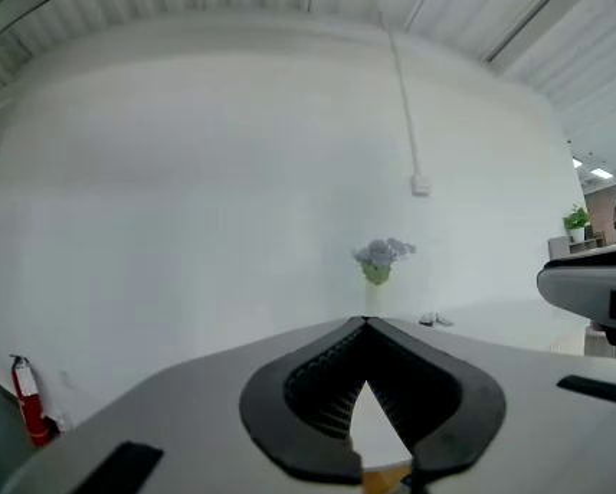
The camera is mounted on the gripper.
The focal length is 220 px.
I'd like to know the distance between the spot at pixel [550, 79] and the spot at pixel [491, 261]. (in cm) Answer: 228.1 centimetres.
Give me the depth of the spot at pixel [439, 20]. (in cm) Answer: 83.8 centimetres.
Tell me how far into the scene the spot at pixel [550, 79] sits, measured from the camera. (in cm) Answer: 88.7 centimetres.
How far is the spot at pixel [454, 78] to the spot at pixel [439, 20]? (in cm) Answer: 48.7 centimetres.
Give the depth of the spot at pixel [422, 13] relative to the camera. (in cm) Answer: 82.8 centimetres.
